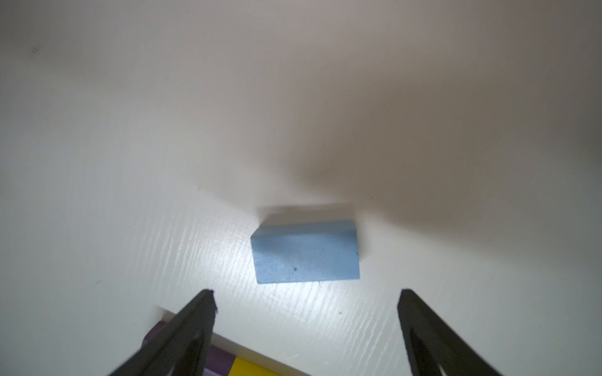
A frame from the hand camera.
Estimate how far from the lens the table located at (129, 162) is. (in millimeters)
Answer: 133 millimeters
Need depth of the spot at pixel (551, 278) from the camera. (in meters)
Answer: 0.128 meters
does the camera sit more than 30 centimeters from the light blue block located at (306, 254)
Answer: No
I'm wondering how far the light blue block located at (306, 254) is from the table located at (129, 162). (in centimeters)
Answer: 12.3 centimeters
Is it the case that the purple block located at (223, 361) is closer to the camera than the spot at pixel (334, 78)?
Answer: No
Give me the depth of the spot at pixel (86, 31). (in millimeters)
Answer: 123 millimeters
